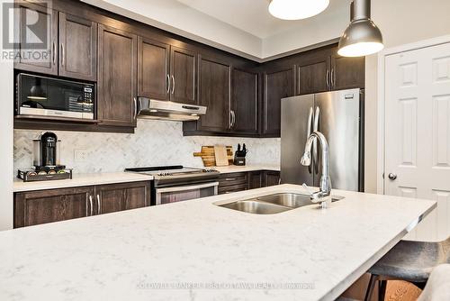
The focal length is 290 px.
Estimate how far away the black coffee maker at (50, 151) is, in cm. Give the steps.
Edge pixels: (48, 131), (48, 171)
Actual size ~ 34.0 cm
Size in the image = 171 - 131 = 40 px
Depth = focal length * actual size / size in the image = 290 * 34.0 / 40 = 246.5 cm
